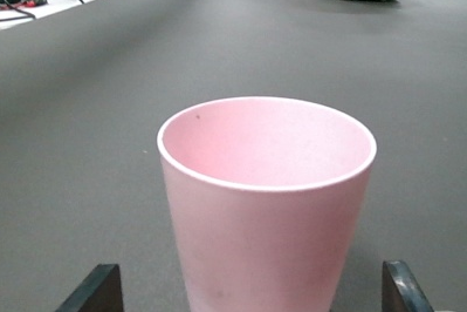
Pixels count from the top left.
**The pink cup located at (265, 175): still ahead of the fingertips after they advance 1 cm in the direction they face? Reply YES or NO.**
YES

